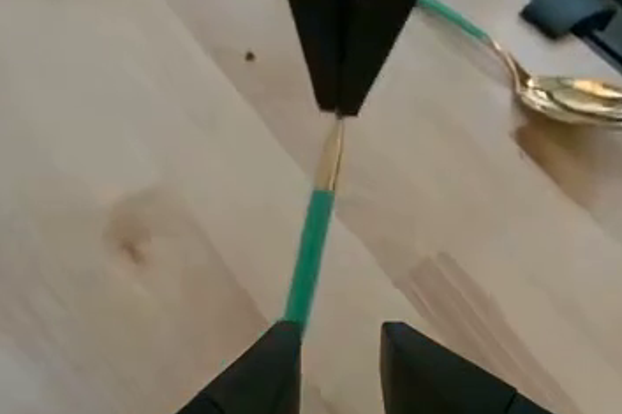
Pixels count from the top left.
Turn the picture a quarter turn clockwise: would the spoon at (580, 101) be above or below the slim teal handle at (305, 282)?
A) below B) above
A)
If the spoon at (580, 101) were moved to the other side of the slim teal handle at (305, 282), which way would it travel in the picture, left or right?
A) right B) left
B)
